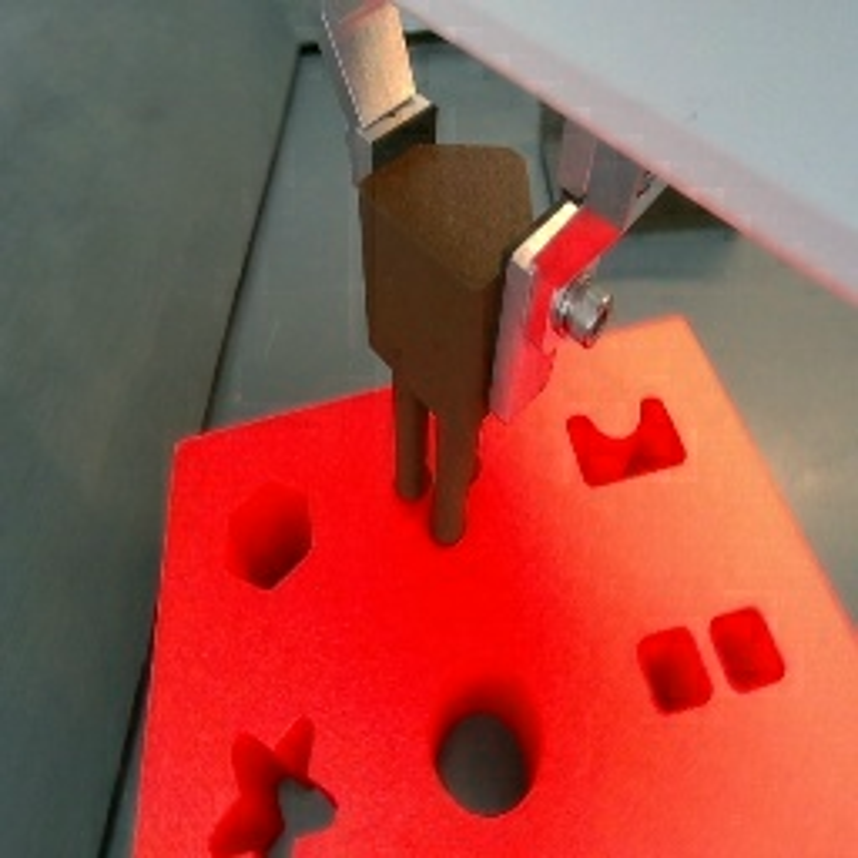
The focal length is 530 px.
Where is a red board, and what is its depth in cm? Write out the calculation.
Pixel: (675, 668)
Opposite edges: (162, 589), (829, 589)
Size in the image = 829 - 162 = 667 px
Actual size ≈ 23.4 cm
Distance = focal length * actual size / size in the image = 530 * 23.4 / 667 = 18.6 cm
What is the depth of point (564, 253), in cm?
11.1
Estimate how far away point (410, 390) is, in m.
0.156
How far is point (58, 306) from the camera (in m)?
0.247
